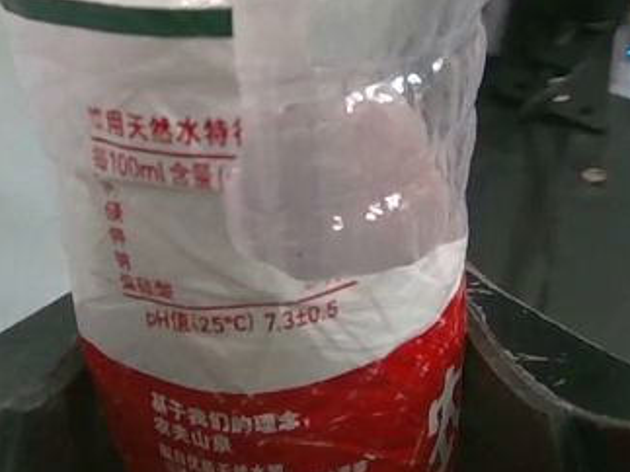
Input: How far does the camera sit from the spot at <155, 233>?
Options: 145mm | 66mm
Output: 66mm
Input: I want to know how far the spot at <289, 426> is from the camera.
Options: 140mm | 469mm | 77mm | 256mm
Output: 77mm
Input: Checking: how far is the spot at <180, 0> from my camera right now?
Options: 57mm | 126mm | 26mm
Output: 57mm
